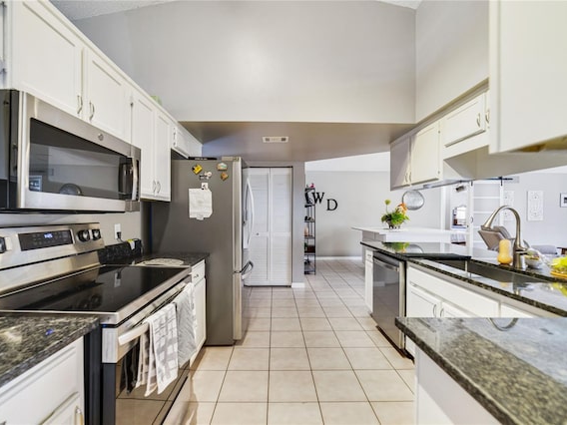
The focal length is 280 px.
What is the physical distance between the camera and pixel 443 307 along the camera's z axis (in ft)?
6.17

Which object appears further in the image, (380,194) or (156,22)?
(380,194)

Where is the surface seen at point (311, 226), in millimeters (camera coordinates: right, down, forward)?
(730, 369, 7249)

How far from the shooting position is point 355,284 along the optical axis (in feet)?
16.3

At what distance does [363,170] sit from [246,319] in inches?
228

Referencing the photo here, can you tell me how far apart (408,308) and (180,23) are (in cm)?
323

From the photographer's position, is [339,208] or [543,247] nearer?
[543,247]

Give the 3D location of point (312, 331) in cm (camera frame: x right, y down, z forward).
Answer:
(31, 125, 298)

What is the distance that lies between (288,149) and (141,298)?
2964mm

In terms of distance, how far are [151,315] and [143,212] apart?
1608mm

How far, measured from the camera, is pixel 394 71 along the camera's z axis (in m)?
2.70

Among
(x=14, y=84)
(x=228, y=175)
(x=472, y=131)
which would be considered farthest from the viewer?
(x=228, y=175)

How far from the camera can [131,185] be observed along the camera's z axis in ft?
5.55

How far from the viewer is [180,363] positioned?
4.86ft

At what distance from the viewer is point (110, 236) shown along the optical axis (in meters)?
2.09

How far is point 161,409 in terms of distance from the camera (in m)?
1.34

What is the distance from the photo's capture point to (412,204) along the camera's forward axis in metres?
7.38

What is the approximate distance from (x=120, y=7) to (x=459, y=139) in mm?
3072

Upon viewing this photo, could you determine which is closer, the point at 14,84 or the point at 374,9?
the point at 14,84

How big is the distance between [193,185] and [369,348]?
2.18 meters

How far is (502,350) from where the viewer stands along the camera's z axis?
2.26 feet

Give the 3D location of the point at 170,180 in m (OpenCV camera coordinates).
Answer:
(-1.00, -0.29, 2.52)

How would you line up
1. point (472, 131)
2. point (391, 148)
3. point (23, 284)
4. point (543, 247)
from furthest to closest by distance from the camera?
point (543, 247)
point (391, 148)
point (472, 131)
point (23, 284)
